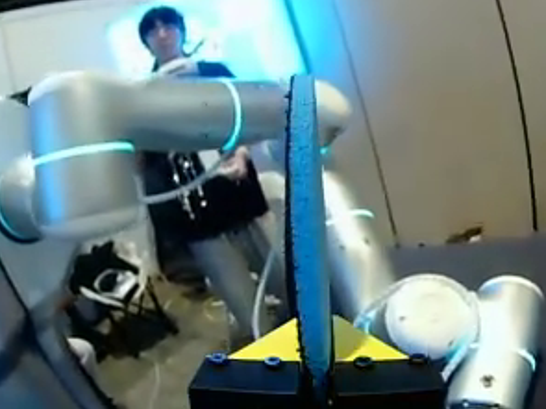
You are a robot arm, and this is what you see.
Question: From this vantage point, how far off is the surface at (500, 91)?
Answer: 146 cm

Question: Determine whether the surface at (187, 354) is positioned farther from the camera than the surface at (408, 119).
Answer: yes

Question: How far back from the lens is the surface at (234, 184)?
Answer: 149 cm

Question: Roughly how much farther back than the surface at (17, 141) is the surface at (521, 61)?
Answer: 80 cm

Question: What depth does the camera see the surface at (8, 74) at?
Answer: 227 cm

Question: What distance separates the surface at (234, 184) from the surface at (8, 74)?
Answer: 216 cm

